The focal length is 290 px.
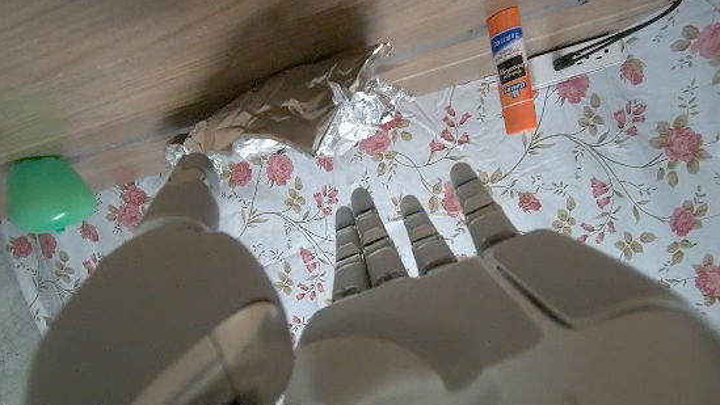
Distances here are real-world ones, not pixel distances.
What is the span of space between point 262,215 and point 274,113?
1.518 feet

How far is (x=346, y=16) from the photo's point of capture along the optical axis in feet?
0.662

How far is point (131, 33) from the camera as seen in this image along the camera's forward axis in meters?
0.152

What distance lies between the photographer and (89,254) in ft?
2.179

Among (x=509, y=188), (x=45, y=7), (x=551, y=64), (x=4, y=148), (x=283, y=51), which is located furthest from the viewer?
(x=509, y=188)

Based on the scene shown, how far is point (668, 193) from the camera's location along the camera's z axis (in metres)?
0.561

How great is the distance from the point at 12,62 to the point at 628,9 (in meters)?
0.600

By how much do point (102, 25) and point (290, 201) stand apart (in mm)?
485

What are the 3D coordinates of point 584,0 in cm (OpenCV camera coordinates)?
(22.4, -18.6, 30.5)

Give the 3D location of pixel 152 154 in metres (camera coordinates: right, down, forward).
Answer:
(-0.311, -0.067, 0.423)

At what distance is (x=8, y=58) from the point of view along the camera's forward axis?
0.468 ft

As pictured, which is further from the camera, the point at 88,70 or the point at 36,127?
the point at 36,127

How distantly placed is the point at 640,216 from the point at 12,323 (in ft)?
4.815

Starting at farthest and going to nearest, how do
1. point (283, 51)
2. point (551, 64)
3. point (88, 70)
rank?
point (551, 64) → point (283, 51) → point (88, 70)

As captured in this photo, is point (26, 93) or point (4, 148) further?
point (4, 148)

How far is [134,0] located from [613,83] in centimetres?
71.2

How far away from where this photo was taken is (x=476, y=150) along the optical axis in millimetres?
578

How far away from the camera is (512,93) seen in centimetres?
27.9

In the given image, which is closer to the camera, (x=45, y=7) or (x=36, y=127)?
(x=45, y=7)

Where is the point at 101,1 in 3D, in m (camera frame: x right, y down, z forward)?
(-0.116, -0.083, 0.126)

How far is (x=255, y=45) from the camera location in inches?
7.98

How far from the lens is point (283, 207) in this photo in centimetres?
62.3

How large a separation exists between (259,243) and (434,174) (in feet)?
1.318
